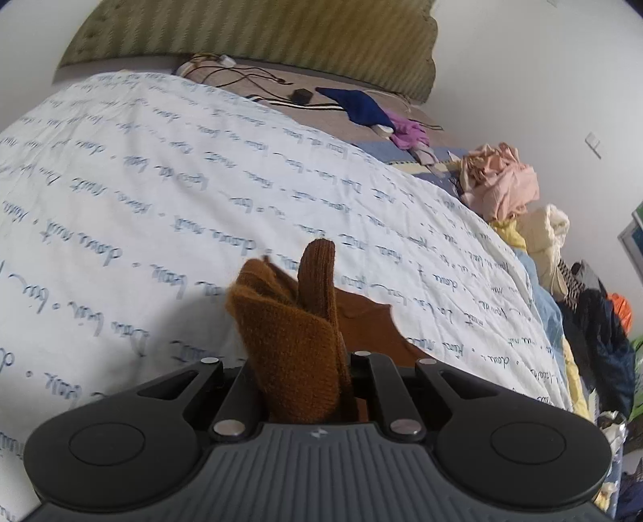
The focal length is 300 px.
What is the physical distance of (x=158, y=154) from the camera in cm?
32.0

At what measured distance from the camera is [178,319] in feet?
0.776

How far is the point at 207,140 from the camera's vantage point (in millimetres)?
379

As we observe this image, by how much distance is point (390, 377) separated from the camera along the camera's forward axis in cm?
8.3

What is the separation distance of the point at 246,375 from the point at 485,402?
2.57 inches

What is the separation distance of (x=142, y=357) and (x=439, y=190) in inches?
25.37

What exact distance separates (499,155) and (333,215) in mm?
931

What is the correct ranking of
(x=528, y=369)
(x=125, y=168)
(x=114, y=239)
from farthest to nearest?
(x=528, y=369) → (x=125, y=168) → (x=114, y=239)

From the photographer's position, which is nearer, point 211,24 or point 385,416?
point 385,416

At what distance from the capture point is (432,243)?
0.494 meters

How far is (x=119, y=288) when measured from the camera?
0.721 feet

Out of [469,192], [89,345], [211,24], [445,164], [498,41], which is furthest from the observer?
[498,41]

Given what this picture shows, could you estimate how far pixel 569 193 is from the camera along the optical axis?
1420 mm

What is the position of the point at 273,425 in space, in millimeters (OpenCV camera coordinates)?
(-10, 36, 60)

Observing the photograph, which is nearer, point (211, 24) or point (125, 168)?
point (125, 168)

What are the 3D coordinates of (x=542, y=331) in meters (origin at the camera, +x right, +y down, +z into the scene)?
(0.458, 0.134, 0.474)

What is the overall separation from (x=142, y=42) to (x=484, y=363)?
3.501ft

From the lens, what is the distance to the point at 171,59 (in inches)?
26.07

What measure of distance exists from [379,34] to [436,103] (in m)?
0.957

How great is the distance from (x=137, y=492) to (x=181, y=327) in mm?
217

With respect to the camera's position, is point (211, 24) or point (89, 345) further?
point (211, 24)

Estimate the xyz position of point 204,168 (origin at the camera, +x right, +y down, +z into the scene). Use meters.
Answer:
(-0.143, -0.123, 0.346)

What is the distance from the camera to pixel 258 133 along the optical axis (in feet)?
1.444
